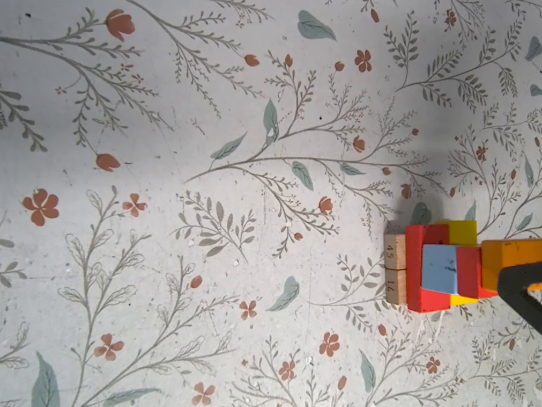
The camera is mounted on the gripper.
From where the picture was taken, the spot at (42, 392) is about 186 mm away.
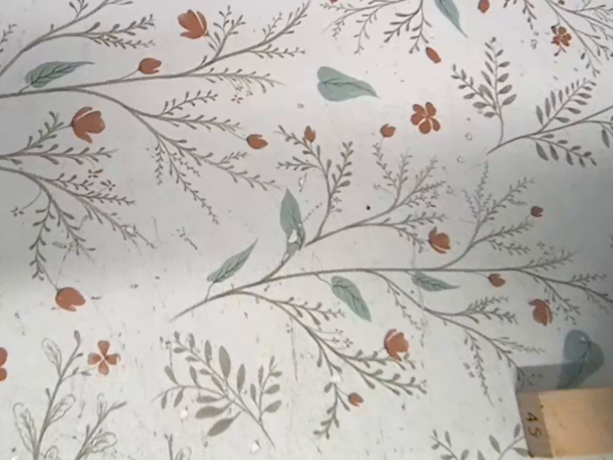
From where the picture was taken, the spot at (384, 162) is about 322 mm away.
